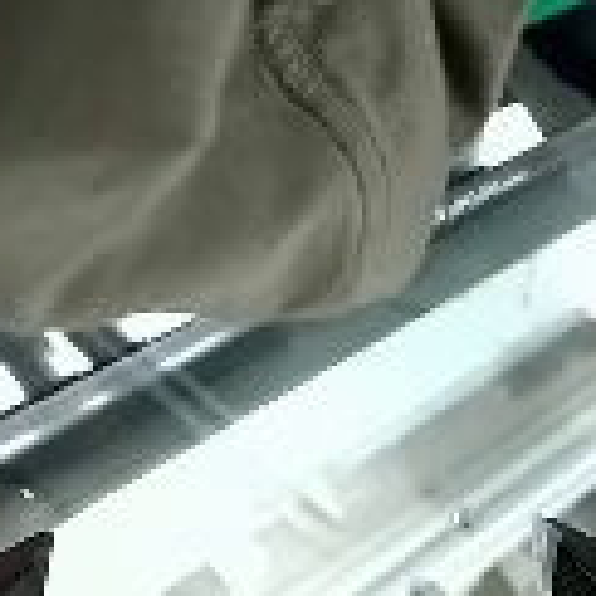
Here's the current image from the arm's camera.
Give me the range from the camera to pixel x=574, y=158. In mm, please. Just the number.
388
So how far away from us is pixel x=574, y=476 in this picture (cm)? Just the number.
45.3
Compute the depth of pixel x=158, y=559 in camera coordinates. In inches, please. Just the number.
13.1
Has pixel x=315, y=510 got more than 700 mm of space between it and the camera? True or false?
false
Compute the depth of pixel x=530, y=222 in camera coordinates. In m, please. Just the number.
0.385
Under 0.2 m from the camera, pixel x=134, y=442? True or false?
false
